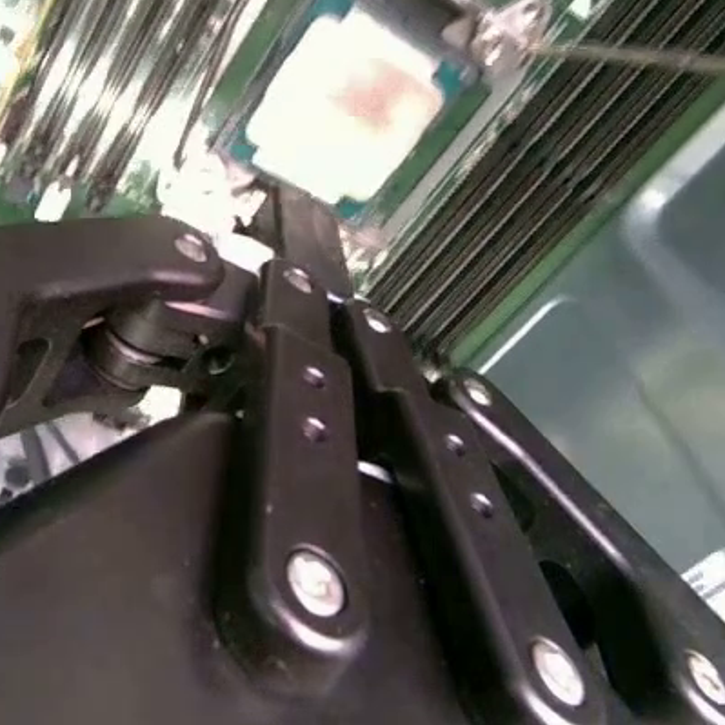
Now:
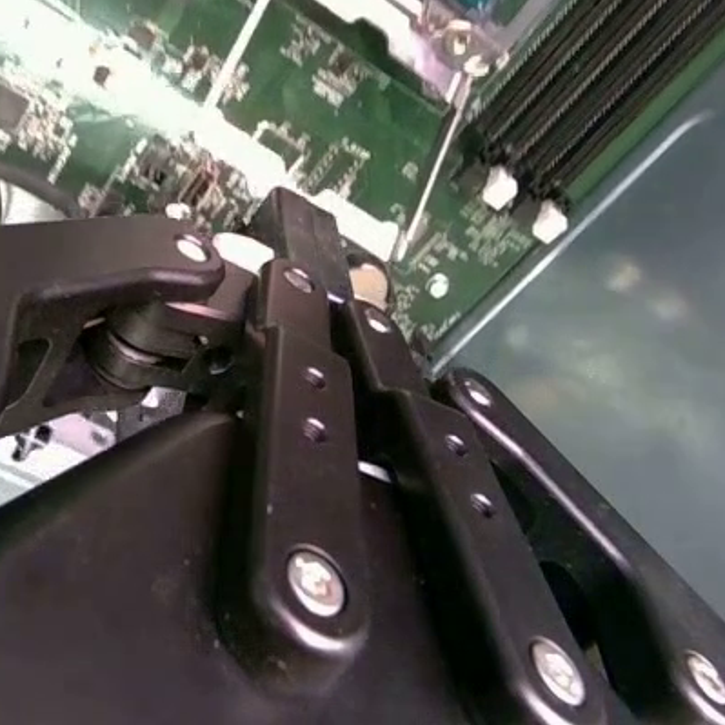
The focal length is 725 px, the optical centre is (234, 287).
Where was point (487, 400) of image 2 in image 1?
on the gripper
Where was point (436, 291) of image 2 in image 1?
hidden
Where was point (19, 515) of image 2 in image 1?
on the gripper
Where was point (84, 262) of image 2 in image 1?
on the gripper
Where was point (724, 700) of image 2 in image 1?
on the gripper
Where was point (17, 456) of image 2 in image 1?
out of view
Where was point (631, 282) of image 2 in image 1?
hidden
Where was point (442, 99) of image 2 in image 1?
hidden
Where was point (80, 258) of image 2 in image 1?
on the gripper
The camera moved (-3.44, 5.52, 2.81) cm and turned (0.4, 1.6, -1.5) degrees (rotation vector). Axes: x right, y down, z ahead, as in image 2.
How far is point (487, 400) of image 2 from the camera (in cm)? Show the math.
Match in image 1: it moves with the camera, so can't triangulate
Depth by eye ≈ 11.9 cm
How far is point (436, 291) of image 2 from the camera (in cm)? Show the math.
Match in image 1: hidden, so can't triangulate
Depth by eye ≈ 24.2 cm
